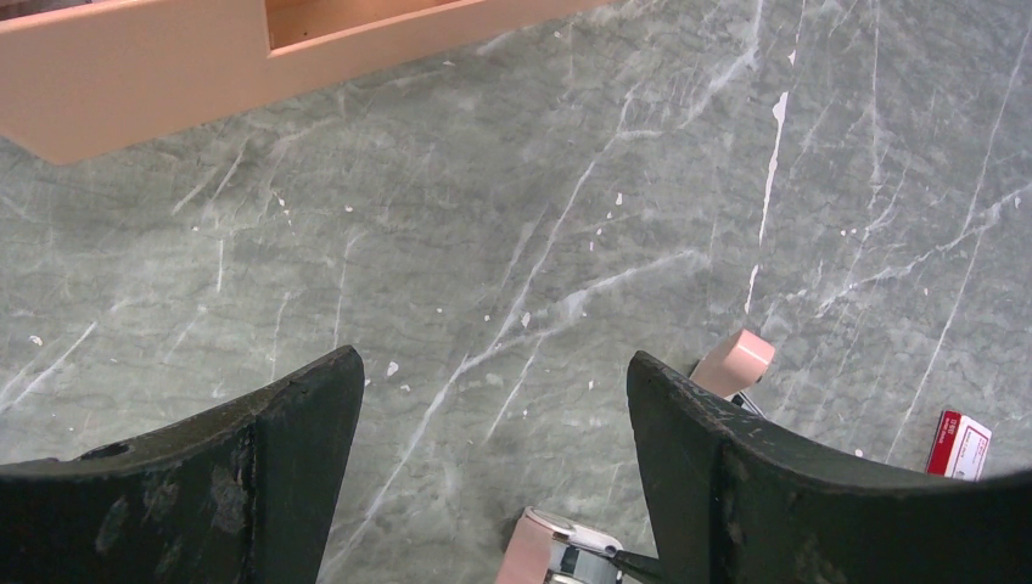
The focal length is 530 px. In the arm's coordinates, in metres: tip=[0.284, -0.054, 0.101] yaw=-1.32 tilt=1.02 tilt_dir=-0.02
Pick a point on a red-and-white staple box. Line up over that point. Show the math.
Red-and-white staple box: at (958, 443)
Where the gripper would land: (417, 347)
Offset right in the picture ≈ 0.376 m
Offset up in the picture ≈ -0.068 m
Picture right, in the arm's axes = (cos(yaw), sin(yaw)) = (cos(-1.32), sin(-1.32)) = (0.248, -0.969)
Picture up, in the arm's axes = (-sin(yaw), cos(yaw)) = (0.969, 0.248)
Move = offset right × picture right + offset up × picture up = 0.376 × (0.248, -0.969) + (-0.068) × (0.969, 0.248) = (0.027, -0.381) m
New position = tip + move = (0.284, -0.054) + (0.027, -0.381) = (0.311, -0.435) m
Length of the move = √(0.027² + (-0.381)²) = 0.382 m
Lined up already (within 0.02 m)? 0.382 ≥ 0.02, so no
